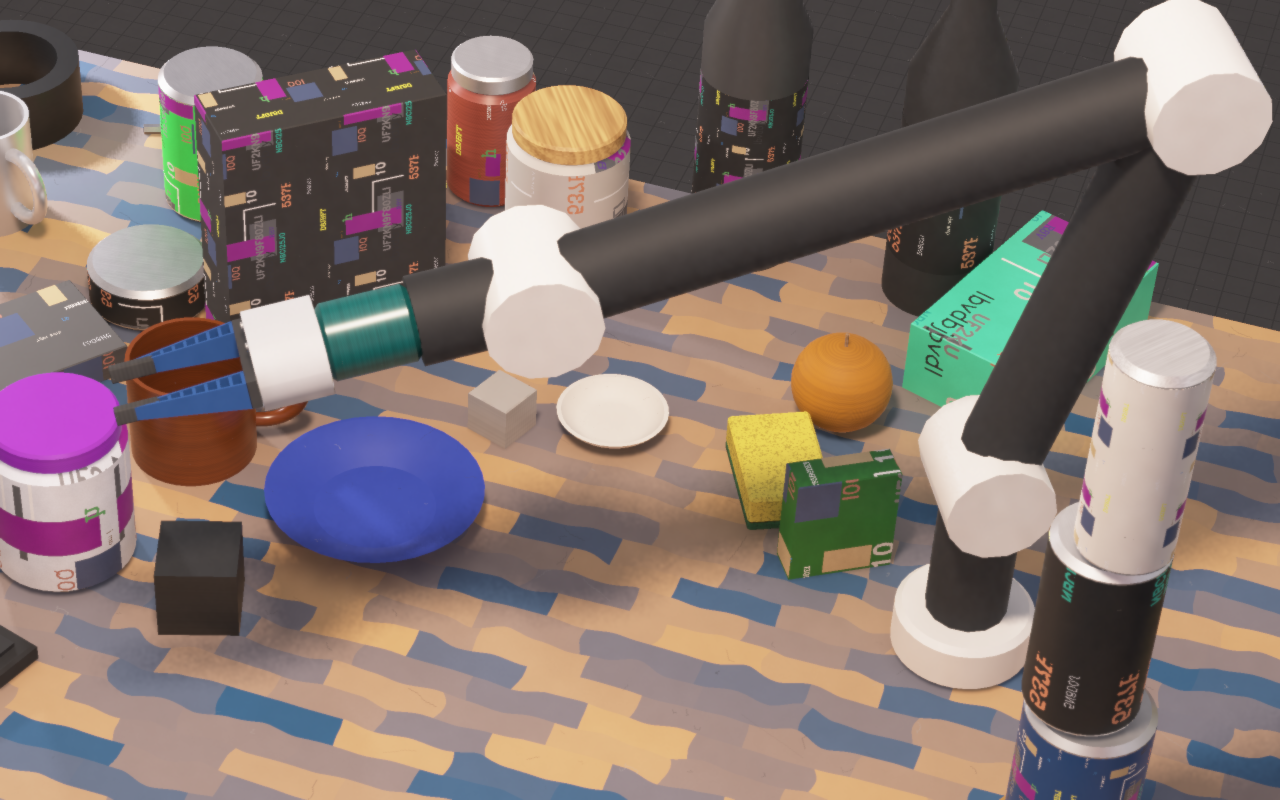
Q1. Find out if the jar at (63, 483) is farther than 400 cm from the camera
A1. No

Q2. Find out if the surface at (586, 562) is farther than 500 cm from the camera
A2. No

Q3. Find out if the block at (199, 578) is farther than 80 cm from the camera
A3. Yes

